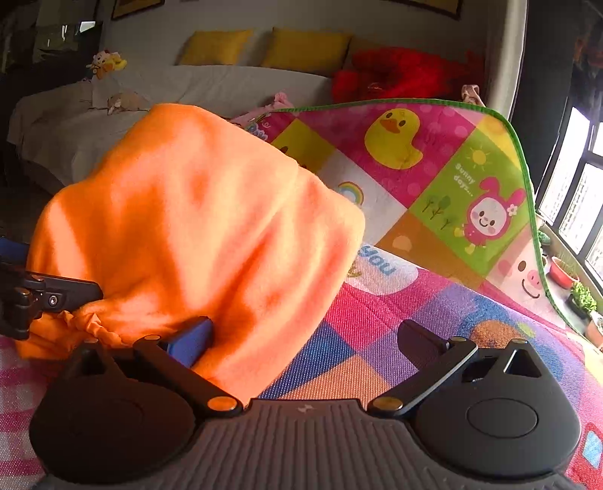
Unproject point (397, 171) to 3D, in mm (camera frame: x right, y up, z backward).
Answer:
(162, 146, -457)

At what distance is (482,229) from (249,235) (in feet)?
1.485

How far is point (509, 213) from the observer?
15.79 inches

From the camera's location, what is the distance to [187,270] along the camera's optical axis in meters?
0.126

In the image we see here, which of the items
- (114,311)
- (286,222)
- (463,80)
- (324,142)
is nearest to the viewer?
(114,311)

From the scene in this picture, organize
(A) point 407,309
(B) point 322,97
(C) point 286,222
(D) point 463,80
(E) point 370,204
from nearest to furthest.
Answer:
(C) point 286,222, (A) point 407,309, (E) point 370,204, (D) point 463,80, (B) point 322,97

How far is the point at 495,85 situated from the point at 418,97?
0.266 metres

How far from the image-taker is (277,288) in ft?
0.448

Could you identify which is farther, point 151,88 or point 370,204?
point 151,88

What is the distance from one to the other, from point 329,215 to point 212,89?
1.336 metres

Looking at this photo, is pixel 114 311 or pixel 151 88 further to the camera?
pixel 151 88

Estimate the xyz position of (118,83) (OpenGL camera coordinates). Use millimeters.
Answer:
(-1232, 1143, -1291)

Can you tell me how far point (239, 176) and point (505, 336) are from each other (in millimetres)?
254

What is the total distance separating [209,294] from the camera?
0.131 m

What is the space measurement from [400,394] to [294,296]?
3.24 inches

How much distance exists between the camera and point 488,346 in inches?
7.50

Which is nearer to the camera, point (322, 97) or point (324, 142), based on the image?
point (324, 142)

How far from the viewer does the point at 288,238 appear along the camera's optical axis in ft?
0.493

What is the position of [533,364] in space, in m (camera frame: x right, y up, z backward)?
(0.075, -0.035, -0.064)

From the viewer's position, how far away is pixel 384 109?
1.569 ft

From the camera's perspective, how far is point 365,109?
1.671 ft

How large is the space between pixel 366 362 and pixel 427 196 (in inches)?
14.42

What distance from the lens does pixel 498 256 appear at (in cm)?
42.9
